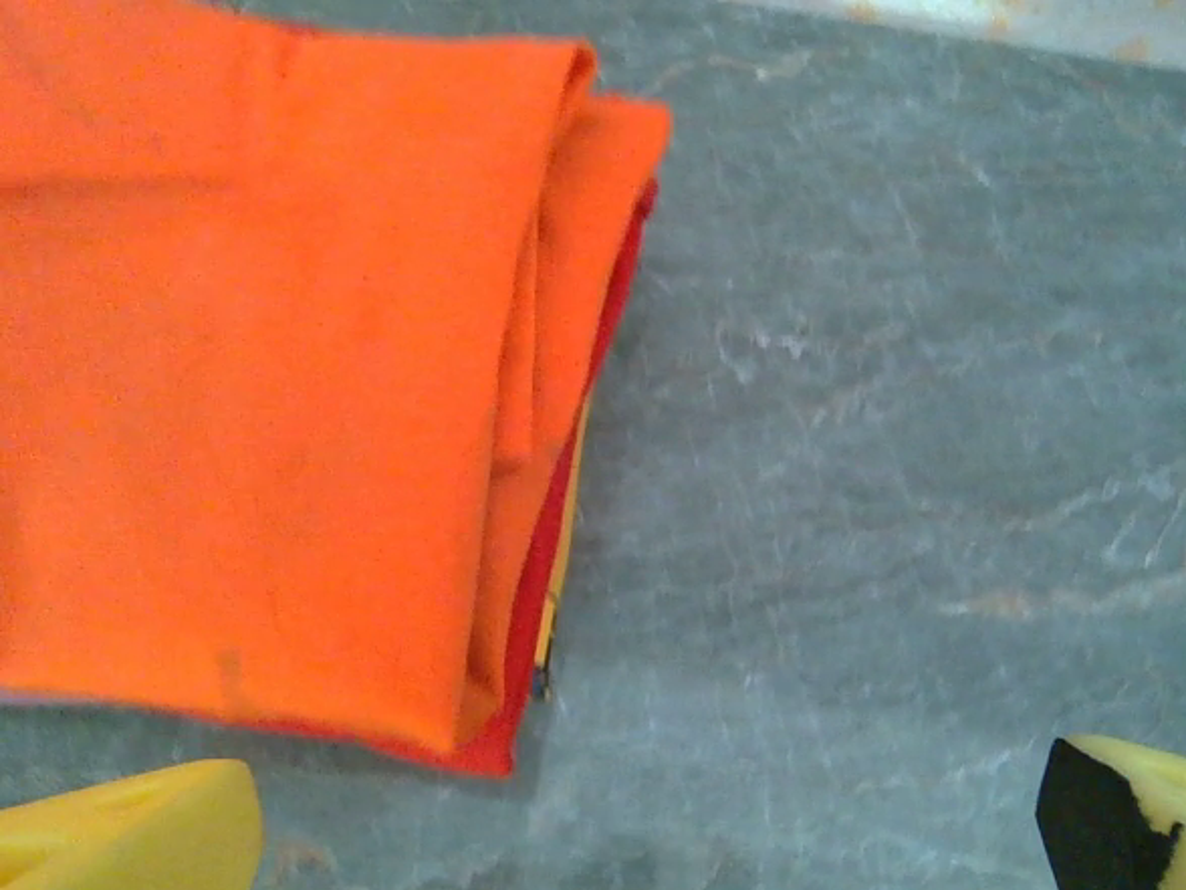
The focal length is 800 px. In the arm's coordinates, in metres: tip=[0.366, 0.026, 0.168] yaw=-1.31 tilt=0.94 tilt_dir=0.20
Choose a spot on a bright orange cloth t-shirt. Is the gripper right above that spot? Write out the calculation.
Bright orange cloth t-shirt: at (307, 261)
Spot straight below the gripper: (612, 856)
Gap right in the picture ~ -0.084 m
Gap up in the picture ~ 0.136 m
Picture right, in the arm's axes = (cos(yaw), sin(yaw)) = (cos(-1.31), sin(-1.31)) = (0.258, -0.966)
Picture up, in the arm's axes = (-sin(yaw), cos(yaw)) = (0.966, 0.258)
Move = gap right * picture right + gap up * picture up = -0.084 * (0.258, -0.966) + 0.136 * (0.966, 0.258) = (0.110, 0.116) m
New position = tip + move = (0.366, 0.026) + (0.110, 0.116) = (0.476, 0.142) m
Length of the move = sqrt(0.110**2 + 0.116**2) = 0.160 m
Lined up (within 0.02 m)? 0.160 >= 0.02, so no
